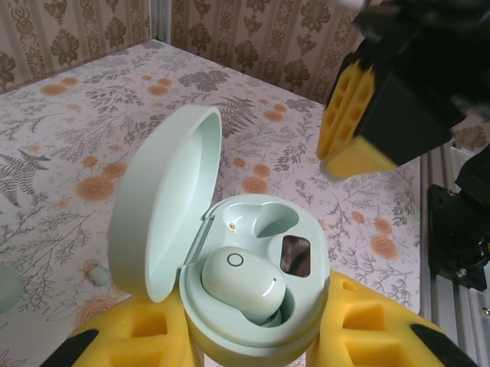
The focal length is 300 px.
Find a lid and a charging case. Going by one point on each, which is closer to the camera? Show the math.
Lid: pixel (161, 173), depth ~ 7.2 cm
Charging case: pixel (184, 237), depth ~ 10.6 cm
Compare the depths: 7.2 < 10.6
Closer: lid
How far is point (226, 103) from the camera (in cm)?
61.3
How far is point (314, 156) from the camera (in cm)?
53.8
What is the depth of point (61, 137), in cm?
44.8
